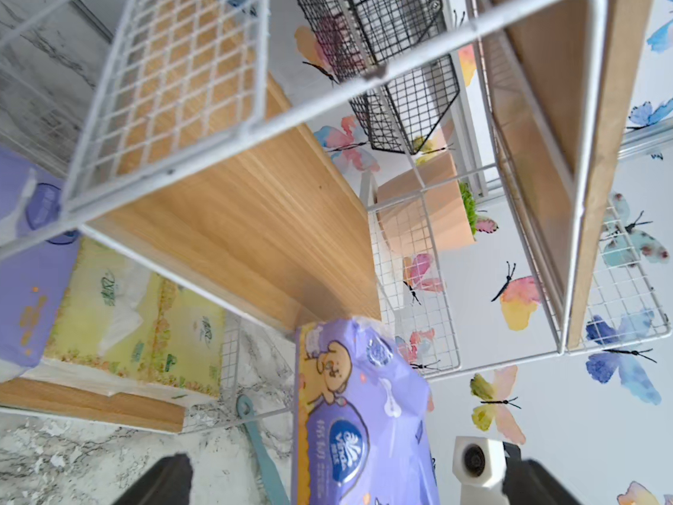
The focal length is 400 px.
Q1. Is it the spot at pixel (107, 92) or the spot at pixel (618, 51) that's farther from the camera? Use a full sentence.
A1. Comparing how far the spot at pixel (107, 92) and the spot at pixel (618, 51) are from the camera, the farther is the spot at pixel (107, 92).

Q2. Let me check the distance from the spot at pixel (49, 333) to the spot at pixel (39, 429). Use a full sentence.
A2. Measured in 3D, the distance from the spot at pixel (49, 333) to the spot at pixel (39, 429) is 0.097 m.

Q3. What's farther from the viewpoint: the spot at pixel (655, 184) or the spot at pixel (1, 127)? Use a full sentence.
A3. Of the spot at pixel (655, 184) and the spot at pixel (1, 127), the camera is farther from the spot at pixel (655, 184).

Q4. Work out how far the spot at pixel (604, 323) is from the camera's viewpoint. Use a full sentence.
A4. The spot at pixel (604, 323) appears at a camera distance of 0.678 m.

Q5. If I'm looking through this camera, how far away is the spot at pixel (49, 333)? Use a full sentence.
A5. Along the camera's viewing axis, the spot at pixel (49, 333) is 0.287 m out.

